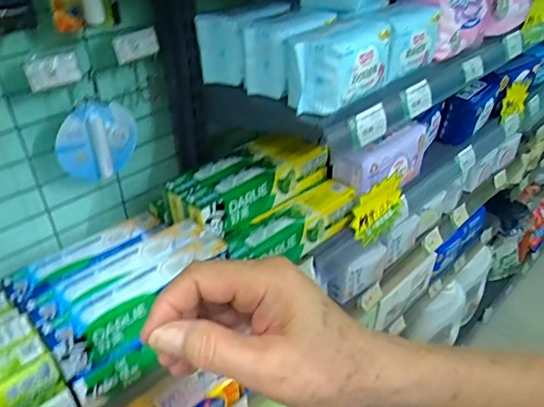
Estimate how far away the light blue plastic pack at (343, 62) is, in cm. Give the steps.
Endpoints: (297, 113), (390, 25)
Real span: about 15.2 cm
Span in the image = sqrt((390 - 297)^2 + (113 - 25)^2) = 128 px
Focal length: about 450 px
Depth = focal length * real span / span in the image = 450 * 15.2 / 128 = 53.4 cm
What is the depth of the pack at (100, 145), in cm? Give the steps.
Endpoints: (55, 141), (136, 141)
Real span: about 10.7 cm
Span in the image = 136 - 55 = 81 px
Depth = focal length * real span / span in the image = 450 * 10.7 / 81 = 59.4 cm
